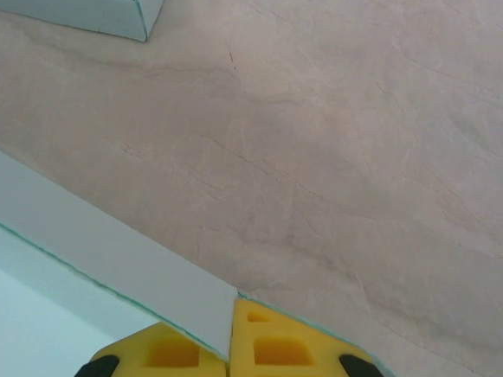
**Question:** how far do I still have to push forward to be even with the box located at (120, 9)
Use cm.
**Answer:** 22.2 cm

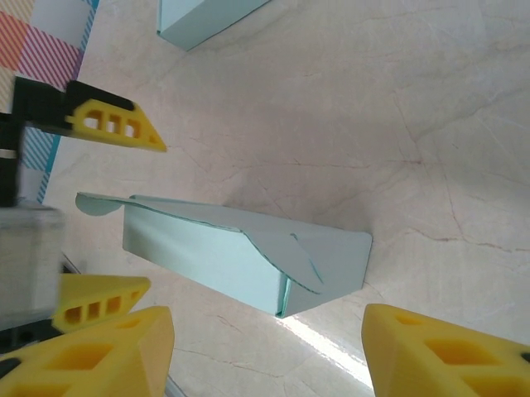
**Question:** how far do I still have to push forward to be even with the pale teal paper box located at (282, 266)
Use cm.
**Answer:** 5.2 cm

